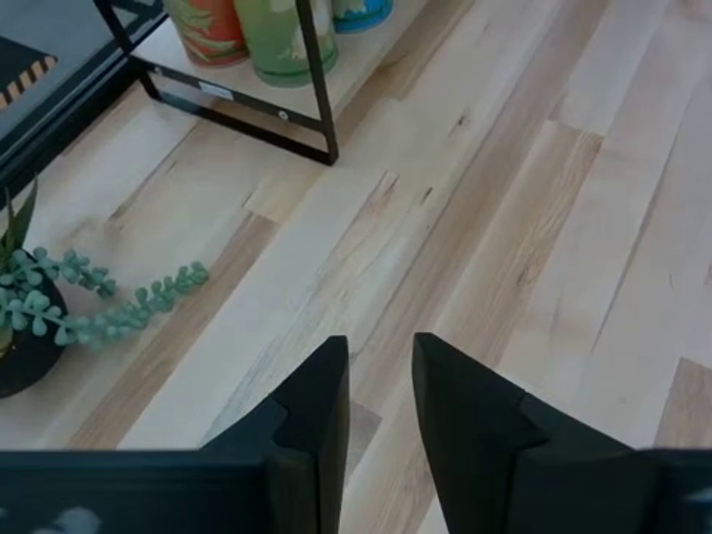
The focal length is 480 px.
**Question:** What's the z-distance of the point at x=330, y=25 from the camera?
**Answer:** Somewhere near 336 mm.

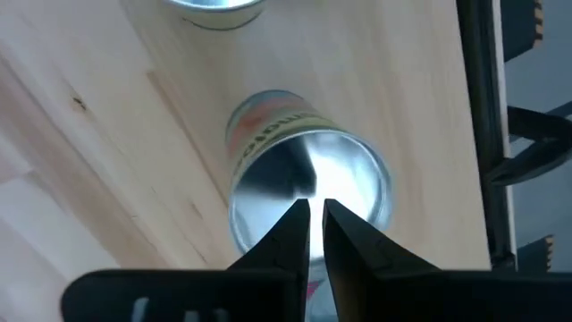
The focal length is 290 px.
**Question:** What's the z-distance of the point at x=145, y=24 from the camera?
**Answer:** Somewhere near 203 mm.

